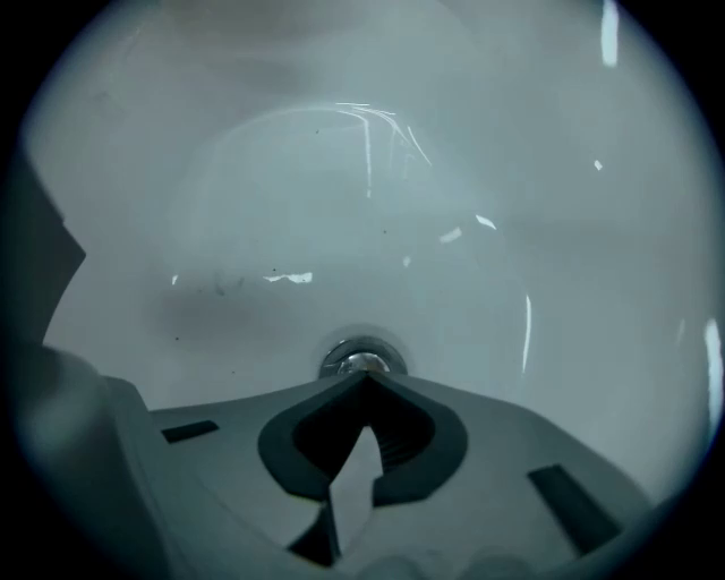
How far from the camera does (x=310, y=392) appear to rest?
75 mm

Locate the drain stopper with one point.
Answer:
(359, 363)

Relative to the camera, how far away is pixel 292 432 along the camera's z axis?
50 mm

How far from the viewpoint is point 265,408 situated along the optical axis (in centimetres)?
5.7

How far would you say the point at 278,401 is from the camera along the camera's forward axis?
0.208 feet
